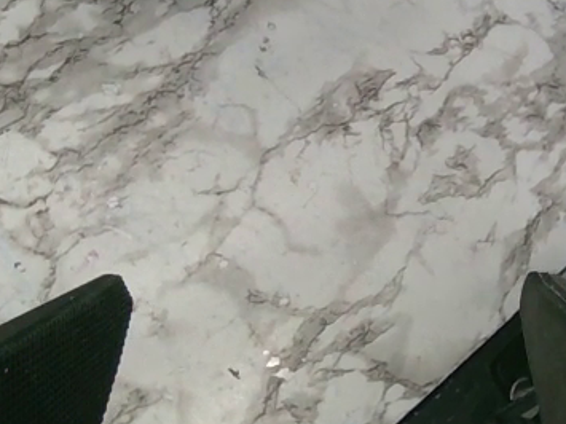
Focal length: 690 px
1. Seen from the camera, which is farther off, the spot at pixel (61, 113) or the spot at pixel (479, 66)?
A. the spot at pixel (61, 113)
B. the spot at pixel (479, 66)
B
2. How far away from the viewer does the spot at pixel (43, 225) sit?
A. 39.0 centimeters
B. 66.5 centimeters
A
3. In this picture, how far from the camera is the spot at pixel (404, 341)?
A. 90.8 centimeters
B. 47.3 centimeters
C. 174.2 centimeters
B
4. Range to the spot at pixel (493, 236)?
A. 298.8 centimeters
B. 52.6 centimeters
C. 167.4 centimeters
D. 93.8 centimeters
B
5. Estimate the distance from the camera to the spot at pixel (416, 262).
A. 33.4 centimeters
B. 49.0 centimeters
B
